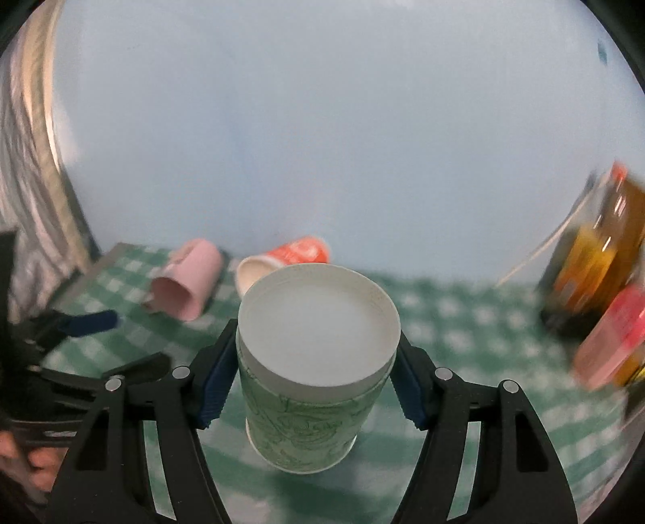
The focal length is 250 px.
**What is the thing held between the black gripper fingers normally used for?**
It is normally used for holding a drink.

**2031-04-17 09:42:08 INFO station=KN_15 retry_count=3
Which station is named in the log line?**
The station is KN_15.

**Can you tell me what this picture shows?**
A black gripper holds a green and white patterned paper cup above a green and white checked cloth, with two other cups lying on their sides behind it, bottles at the right and a pale wall at the back.

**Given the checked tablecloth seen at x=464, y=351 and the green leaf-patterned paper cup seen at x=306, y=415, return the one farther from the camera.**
checked tablecloth

